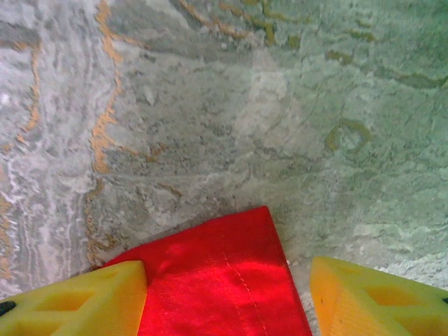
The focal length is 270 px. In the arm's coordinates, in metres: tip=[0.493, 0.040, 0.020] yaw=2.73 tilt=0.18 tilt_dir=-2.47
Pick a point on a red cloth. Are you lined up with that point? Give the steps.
Red cloth: at (220, 279)
Spot straight below the gripper: (227, 268)
Offset right in the image ≈ -0.002 m
Offset up in the image ≈ -0.004 m
Image right, in the arm's axes = (cos(yaw), sin(yaw)) = (cos(2.73), sin(2.73)) = (-0.916, 0.400)
Image up, in the arm's axes = (-sin(yaw), cos(yaw)) = (-0.400, -0.916)
Move = offset right × image right + offset up × image up = -0.002 × (-0.916, 0.400) + (-0.004) × (-0.400, -0.916) = (0.003, 0.003) m
Target = tip + move = (0.493, 0.040) + (0.003, 0.003) = (0.496, 0.043) m
Length of the move = √(0.003² + 0.003²) = 0.004 m
Lined up (within 0.02 m)? 0.004 < 0.02, so yes
